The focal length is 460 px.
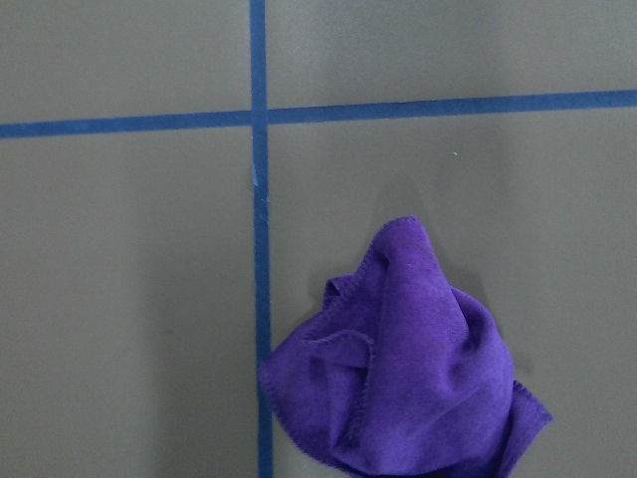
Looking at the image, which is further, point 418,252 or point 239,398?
point 239,398

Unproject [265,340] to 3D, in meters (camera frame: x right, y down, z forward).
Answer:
(-0.035, 0.067, 0.299)

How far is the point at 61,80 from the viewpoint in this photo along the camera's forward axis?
0.308 m

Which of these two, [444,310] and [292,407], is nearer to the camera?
[444,310]

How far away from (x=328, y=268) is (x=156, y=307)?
11.7cm

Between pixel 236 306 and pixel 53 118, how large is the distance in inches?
6.96

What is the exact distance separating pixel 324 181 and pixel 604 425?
0.230 metres

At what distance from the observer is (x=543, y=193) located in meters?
0.284

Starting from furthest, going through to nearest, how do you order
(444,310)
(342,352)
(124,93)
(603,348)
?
1. (124,93)
2. (603,348)
3. (342,352)
4. (444,310)

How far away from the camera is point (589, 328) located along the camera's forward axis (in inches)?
11.14

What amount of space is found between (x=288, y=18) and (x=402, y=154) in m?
0.114

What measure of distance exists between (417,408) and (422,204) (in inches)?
4.84

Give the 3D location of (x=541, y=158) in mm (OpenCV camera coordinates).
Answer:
(137, -48, 283)

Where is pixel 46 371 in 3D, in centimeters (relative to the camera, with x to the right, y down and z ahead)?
(-18.6, 9.1, 31.2)

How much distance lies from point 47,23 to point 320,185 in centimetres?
21.5

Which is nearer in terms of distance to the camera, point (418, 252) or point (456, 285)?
point (418, 252)

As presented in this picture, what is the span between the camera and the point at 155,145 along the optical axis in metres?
0.303

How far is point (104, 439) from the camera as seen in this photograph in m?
0.309

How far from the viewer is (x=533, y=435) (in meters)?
0.256

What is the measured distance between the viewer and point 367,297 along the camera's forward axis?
26.8 centimetres

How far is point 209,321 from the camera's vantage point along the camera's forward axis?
302 mm

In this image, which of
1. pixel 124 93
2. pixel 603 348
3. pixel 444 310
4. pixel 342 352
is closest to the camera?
pixel 444 310

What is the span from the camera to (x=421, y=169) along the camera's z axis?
0.289 m
